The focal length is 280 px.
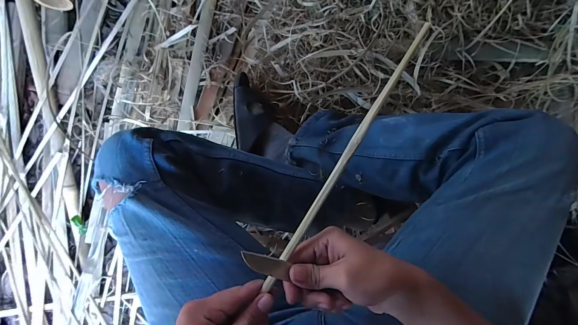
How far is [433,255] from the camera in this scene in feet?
1.119

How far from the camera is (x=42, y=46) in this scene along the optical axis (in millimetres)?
679

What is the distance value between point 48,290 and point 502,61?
117.9 cm

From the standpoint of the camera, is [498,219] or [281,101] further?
[281,101]

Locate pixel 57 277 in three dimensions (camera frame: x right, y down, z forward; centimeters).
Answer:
(-59.4, 29.6, 72.3)

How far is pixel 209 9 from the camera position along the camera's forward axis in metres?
0.662

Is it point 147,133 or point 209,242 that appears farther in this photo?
point 147,133

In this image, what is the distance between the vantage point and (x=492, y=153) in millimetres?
365

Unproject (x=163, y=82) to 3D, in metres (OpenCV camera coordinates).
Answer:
(-0.305, -0.195, 0.688)

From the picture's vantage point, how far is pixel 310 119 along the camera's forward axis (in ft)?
1.881

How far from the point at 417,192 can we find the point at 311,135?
0.221 metres

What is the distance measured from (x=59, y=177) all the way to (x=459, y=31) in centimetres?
95.5

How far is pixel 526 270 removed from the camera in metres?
0.321

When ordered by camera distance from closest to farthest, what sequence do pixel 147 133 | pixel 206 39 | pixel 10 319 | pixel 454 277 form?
pixel 454 277
pixel 147 133
pixel 206 39
pixel 10 319

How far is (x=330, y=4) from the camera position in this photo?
1.962 ft

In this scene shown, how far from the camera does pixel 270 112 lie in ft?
2.090

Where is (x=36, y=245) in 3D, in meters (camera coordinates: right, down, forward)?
(-0.655, 0.215, 0.731)

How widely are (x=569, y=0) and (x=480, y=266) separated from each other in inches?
21.52

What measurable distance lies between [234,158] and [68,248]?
0.589 m

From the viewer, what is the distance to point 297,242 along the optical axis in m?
0.277

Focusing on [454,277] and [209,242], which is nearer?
[454,277]

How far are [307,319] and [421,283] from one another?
16.0cm

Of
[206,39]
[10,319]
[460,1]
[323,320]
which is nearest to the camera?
[323,320]
